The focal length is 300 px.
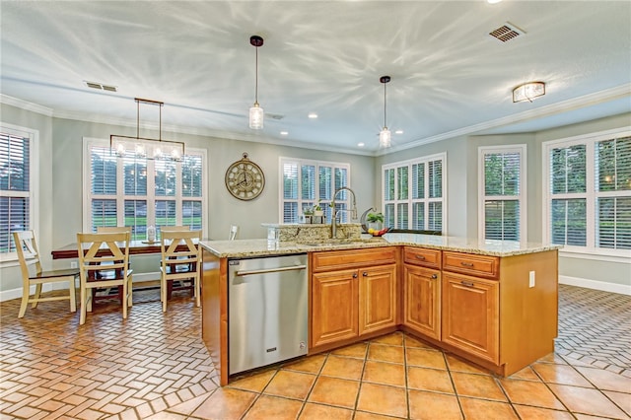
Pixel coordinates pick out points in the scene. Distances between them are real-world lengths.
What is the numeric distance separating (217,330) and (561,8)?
3531 millimetres

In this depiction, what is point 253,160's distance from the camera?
242 inches

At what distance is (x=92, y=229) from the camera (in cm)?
486

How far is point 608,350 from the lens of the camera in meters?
2.63

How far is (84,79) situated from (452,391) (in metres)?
4.72

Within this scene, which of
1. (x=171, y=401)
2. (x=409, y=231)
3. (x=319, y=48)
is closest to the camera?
(x=171, y=401)

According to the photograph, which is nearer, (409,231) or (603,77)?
(603,77)

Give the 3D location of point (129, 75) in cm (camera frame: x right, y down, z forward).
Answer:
(-208, -150, 337)

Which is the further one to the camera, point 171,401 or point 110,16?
point 110,16

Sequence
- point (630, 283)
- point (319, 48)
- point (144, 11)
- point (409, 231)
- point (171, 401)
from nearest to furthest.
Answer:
1. point (171, 401)
2. point (144, 11)
3. point (319, 48)
4. point (630, 283)
5. point (409, 231)

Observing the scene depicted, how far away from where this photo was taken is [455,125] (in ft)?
17.7

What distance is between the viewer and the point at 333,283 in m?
2.62

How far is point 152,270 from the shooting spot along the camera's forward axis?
5.34m

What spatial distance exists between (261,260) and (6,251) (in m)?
4.28

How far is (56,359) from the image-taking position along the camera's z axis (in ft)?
8.23

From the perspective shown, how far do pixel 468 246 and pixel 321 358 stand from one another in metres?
1.54

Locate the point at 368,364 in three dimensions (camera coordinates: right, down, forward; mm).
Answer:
(428, 1253, 2451)

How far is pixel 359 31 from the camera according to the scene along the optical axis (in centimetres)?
257

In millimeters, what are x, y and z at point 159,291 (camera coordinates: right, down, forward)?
(-2467, 1284, 4766)

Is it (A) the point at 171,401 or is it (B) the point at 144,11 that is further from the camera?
(B) the point at 144,11

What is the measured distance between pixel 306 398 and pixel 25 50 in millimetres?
3931

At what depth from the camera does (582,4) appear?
223 cm

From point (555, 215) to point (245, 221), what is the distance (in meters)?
5.54
